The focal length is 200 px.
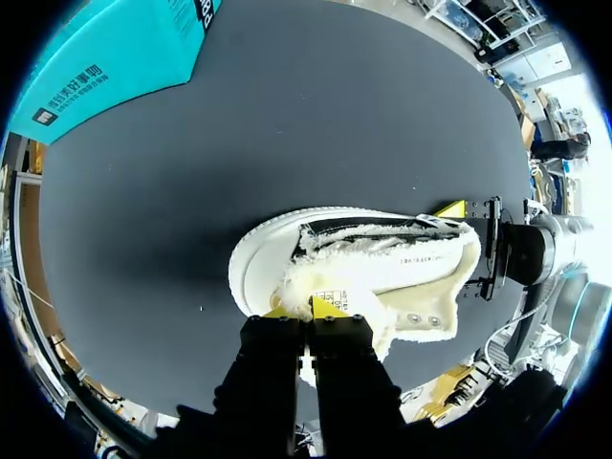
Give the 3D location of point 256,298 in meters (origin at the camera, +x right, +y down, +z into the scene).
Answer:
(-0.039, 0.056, 0.144)

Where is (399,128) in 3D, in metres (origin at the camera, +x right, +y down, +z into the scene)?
(0.107, -0.113, 0.201)

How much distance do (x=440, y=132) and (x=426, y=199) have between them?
106mm

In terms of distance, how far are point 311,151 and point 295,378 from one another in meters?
0.178

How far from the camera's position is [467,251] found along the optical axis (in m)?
0.186

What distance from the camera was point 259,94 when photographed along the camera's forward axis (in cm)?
17.1

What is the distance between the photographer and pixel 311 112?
18.2cm

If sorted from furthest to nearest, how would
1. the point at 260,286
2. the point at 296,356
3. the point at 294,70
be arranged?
the point at 294,70, the point at 260,286, the point at 296,356

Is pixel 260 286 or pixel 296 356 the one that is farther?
pixel 260 286

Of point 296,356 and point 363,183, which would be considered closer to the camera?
point 296,356

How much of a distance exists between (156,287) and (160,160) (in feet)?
0.423

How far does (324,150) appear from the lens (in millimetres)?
186

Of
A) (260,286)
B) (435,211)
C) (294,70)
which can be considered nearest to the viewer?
(260,286)

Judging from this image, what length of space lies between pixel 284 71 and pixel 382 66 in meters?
0.134

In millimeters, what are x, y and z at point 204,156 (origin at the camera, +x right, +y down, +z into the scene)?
(-97, -64, 165)

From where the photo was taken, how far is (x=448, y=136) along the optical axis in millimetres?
218

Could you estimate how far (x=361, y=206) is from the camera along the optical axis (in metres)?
0.193

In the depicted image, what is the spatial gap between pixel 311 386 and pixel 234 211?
0.228 metres

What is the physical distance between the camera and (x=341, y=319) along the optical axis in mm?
89

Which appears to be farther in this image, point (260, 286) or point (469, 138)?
point (469, 138)

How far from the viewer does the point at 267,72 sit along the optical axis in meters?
0.171

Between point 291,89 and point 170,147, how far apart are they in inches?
5.39

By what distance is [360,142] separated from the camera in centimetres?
19.2
